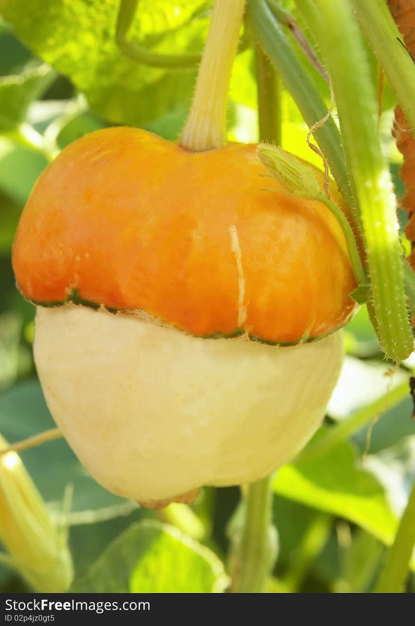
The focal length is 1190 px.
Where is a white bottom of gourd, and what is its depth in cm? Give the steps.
Position in the image: (177, 400)
Edges: (42, 386), (322, 415)
Apparent size = √((322 - 42)² + (415 - 386)²) = 281 px
Physical size ≈ 11.1 cm
Distance from the camera = focal length · physical size / apparent size = 1190 · 11.1 / 281 = 47.0 cm
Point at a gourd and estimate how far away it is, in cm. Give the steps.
Position in the image: (181, 312)
Edges: (116, 128), (241, 481)
Apparent size = √((241 - 116)² + (481 - 128)²) = 374 px
Physical size ≈ 14.5 cm
Distance from the camera = focal length · physical size / apparent size = 1190 · 14.5 / 374 = 46.1 cm
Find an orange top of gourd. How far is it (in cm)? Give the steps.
Position in the image: (183, 240)
Edges: (28, 205), (353, 278)
Apparent size = √((353 - 28)² + (278 - 205)²) = 333 px
Physical size ≈ 12.5 cm
Distance from the camera = focal length · physical size / apparent size = 1190 · 12.5 / 333 = 44.7 cm
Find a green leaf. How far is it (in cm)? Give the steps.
Position in the image: (154, 564)
Edges: (72, 587), (221, 563)
Apparent size = √((221 - 72)² + (587 - 563)²) = 151 px
Physical size ≈ 8.4 cm
Distance from the camera = focal length · physical size / apparent size = 1190 · 8.4 / 151 = 66.2 cm
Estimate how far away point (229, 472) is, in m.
0.490
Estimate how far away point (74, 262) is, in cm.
45.1
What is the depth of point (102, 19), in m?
0.573
